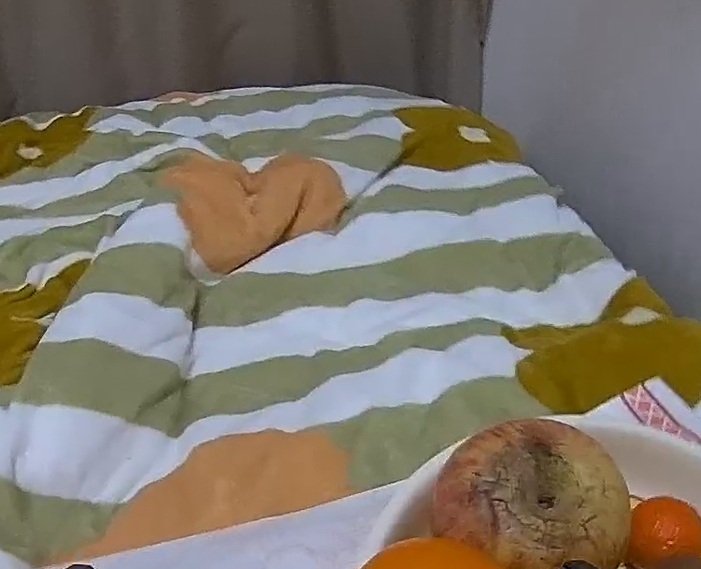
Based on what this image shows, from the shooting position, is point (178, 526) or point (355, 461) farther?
point (355, 461)

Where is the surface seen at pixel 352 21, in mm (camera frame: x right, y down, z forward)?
(7, -525, 1320)

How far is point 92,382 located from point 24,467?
9.1 centimetres

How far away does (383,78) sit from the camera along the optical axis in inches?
55.17

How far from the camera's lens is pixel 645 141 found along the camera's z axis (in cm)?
91.2

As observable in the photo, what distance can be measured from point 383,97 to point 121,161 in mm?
474

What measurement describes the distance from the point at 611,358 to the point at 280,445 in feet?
0.858

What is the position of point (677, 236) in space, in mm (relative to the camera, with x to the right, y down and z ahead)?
(443, -79, 884)

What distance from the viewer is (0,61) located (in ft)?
3.708

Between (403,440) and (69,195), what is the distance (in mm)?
575

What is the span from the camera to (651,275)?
94.3 cm

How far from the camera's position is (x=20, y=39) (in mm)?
1115

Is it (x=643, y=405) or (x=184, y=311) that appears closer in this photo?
(x=643, y=405)

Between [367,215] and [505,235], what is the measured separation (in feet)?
0.523

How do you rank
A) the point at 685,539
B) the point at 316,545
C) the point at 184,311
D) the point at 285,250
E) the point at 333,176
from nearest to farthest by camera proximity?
the point at 685,539 → the point at 316,545 → the point at 184,311 → the point at 285,250 → the point at 333,176

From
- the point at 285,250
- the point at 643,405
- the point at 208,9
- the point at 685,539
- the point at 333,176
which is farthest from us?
the point at 208,9

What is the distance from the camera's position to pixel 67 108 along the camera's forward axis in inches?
47.95

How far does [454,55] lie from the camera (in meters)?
1.279

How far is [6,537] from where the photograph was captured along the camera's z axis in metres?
0.419

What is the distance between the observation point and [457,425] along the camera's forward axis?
497mm

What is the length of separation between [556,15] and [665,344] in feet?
2.348

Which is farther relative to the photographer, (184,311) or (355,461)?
(184,311)

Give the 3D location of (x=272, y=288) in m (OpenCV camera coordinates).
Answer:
(-0.080, 0.003, 0.722)
